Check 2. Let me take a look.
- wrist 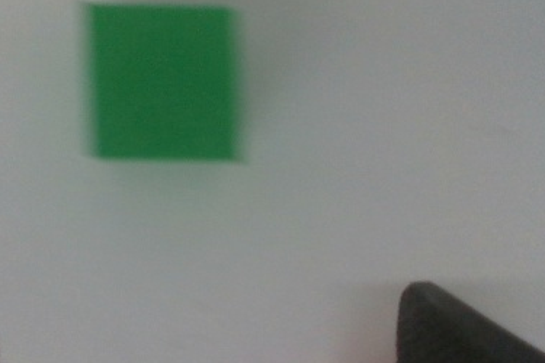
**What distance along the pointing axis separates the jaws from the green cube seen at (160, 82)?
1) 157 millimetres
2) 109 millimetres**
2

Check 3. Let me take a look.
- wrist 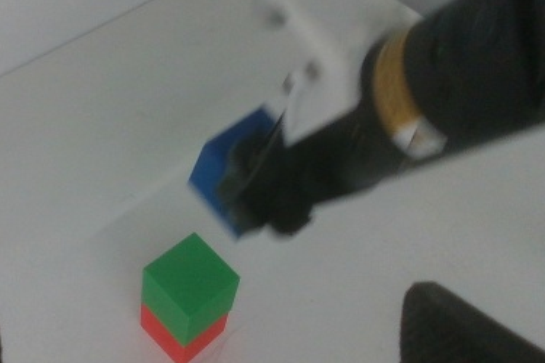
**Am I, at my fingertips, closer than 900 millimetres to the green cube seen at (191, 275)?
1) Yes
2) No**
1

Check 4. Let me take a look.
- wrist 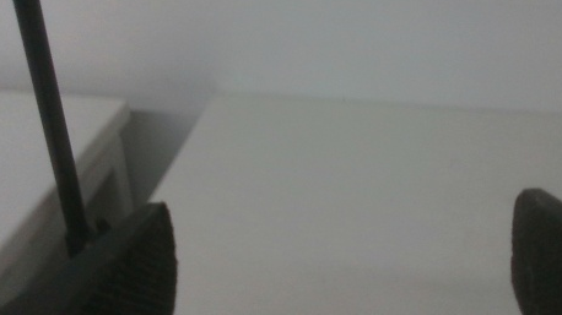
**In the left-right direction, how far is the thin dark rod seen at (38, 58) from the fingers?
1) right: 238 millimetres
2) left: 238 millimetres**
2

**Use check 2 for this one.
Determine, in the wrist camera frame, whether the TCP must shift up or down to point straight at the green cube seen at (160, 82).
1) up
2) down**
1

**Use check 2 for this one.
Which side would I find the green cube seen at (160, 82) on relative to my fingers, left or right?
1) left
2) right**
1

